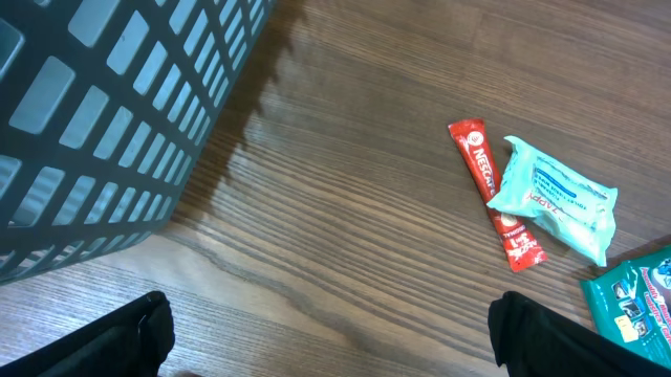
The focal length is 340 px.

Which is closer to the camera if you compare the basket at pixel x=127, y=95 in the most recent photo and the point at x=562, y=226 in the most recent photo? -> The basket at pixel x=127, y=95 in the most recent photo, by the look of it.
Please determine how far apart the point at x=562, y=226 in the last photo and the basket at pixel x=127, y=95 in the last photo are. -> 13.5 inches or so.
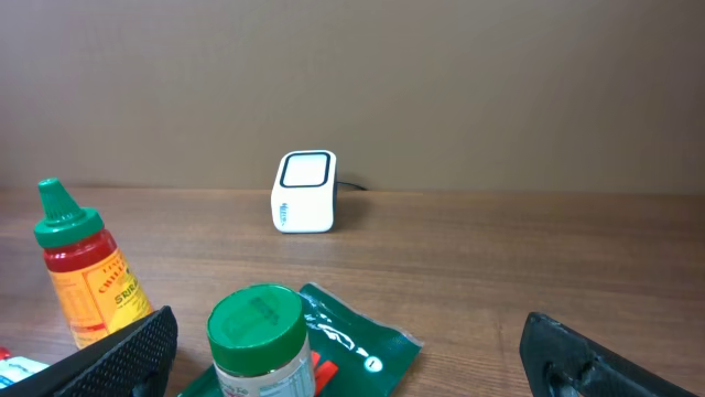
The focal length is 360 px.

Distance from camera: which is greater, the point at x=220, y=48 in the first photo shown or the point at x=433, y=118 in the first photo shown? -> The farther one is the point at x=433, y=118 in the first photo shown.
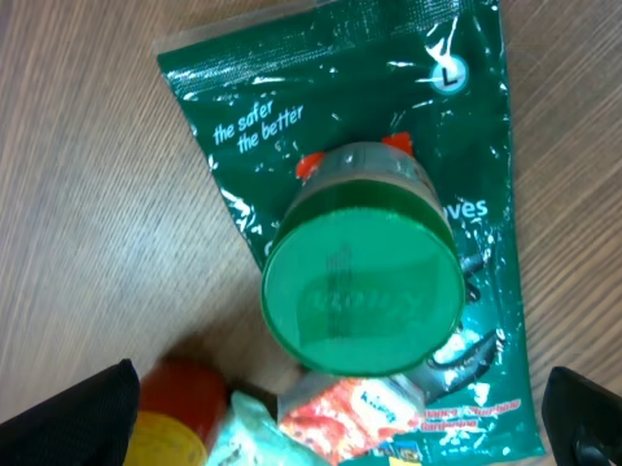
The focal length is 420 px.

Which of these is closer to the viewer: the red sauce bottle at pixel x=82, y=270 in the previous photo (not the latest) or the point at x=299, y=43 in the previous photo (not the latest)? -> The red sauce bottle at pixel x=82, y=270 in the previous photo (not the latest), I think.
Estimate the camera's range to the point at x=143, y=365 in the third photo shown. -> 11.6 inches.
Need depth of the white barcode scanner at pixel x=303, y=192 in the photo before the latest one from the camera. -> The camera is 20.0 inches from the white barcode scanner at pixel x=303, y=192 in the photo before the latest one.
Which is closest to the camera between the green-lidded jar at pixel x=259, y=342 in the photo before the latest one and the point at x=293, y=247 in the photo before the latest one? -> The green-lidded jar at pixel x=259, y=342 in the photo before the latest one is in front.
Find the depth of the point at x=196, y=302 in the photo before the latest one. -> Estimated at 15.7 inches.
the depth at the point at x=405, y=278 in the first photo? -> The camera is 12.5 inches from the point at x=405, y=278 in the first photo.
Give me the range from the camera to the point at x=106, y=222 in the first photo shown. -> Maybe 8.0 inches.
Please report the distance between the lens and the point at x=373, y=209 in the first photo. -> Estimated at 12.8 inches.
